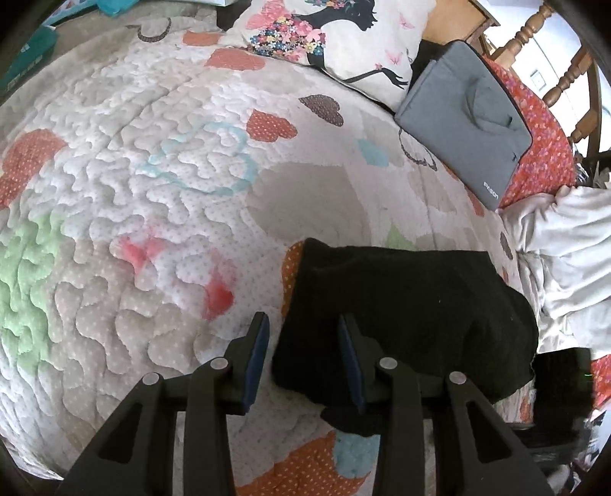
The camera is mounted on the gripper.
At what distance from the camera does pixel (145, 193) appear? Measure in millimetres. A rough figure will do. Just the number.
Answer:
126
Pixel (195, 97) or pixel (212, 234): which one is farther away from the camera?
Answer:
pixel (195, 97)
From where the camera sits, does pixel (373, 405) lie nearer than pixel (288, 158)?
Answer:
yes
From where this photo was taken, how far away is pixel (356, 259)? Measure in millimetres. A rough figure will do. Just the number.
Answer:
164
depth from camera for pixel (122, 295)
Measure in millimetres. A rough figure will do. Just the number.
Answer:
94
